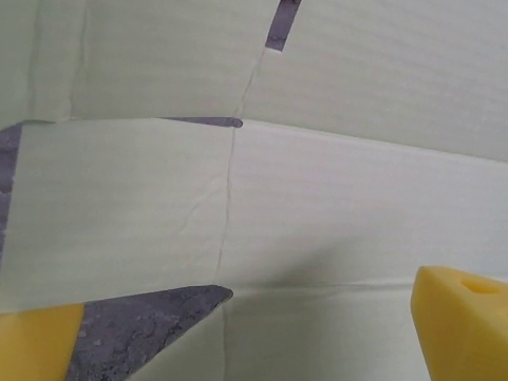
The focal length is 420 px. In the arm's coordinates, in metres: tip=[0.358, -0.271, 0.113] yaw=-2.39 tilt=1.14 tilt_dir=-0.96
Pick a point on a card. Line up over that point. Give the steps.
Card: at (341, 198)
Spot straight below the gripper: (229, 309)
Offset right in the picture ≈ 0.025 m
Offset up in the picture ≈ 0.026 m
Picture right, in the arm's axes = (cos(yaw), sin(yaw)) = (cos(-2.39), sin(-2.39)) = (-0.731, -0.683)
Picture up, in the arm's axes = (-sin(yaw), cos(yaw)) = (0.683, -0.731)
Move = offset right × picture right + offset up × picture up = 0.025 × (-0.731, -0.683) + 0.026 × (0.683, -0.731) = (-0.001, -0.036) m
Goal = tip + move = (0.358, -0.271) + (-0.001, -0.036) = (0.357, -0.307) m
Distance to move = √((-0.001)² + (-0.036)²) = 0.036 m
Already lined up (within 0.02 m)? 0.036 ≥ 0.02, so no
